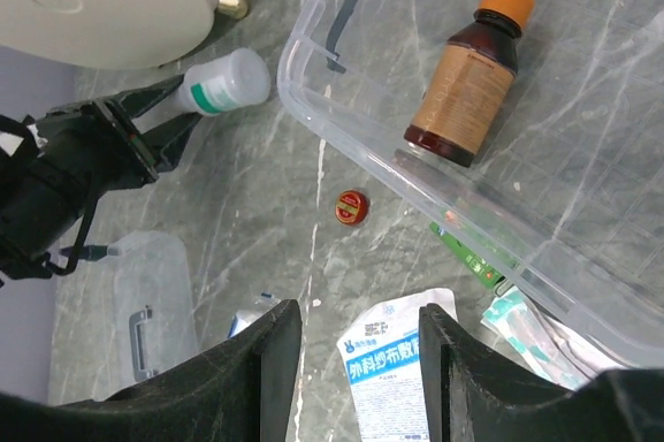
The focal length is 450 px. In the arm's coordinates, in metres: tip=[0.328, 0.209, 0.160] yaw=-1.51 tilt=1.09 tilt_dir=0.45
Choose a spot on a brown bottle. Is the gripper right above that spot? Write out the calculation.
Brown bottle: at (476, 69)
Where the gripper would land: (510, 300)
Gap right in the picture ≈ -0.004 m
Gap up in the picture ≈ 0.125 m
Picture right, in the arm's axes = (cos(yaw), sin(yaw)) = (cos(-1.51), sin(-1.51)) = (0.061, -0.998)
Picture up, in the arm's axes = (-sin(yaw), cos(yaw)) = (0.998, 0.061)
Move = gap right * picture right + gap up * picture up = -0.004 * (0.061, -0.998) + 0.125 * (0.998, 0.061) = (0.125, 0.012) m
Target = tip + move = (0.328, 0.209) + (0.125, 0.012) = (0.453, 0.221) m
Length of the move = sqrt(0.125^2 + 0.012^2) = 0.126 m
Lined up (within 0.02 m)? 0.126 >= 0.02, so no
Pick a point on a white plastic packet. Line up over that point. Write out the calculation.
White plastic packet: at (380, 345)
Where the gripper would land: (510, 300)
Gap right in the picture ≈ -0.089 m
Gap up in the picture ≈ -0.032 m
Picture right, in the arm's axes = (cos(yaw), sin(yaw)) = (cos(-1.51), sin(-1.51)) = (0.061, -0.998)
Picture up, in the arm's axes = (-sin(yaw), cos(yaw)) = (0.998, 0.061)
Move = gap right * picture right + gap up * picture up = -0.089 * (0.061, -0.998) + (-0.032) * (0.998, 0.061) = (-0.037, 0.087) m
Target = tip + move = (0.328, 0.209) + (-0.037, 0.087) = (0.291, 0.296) m
Length of the move = sqrt((-0.037)^2 + 0.087^2) = 0.095 m
Lined up to begin with (within 0.02 m)? 0.095 >= 0.02, so no
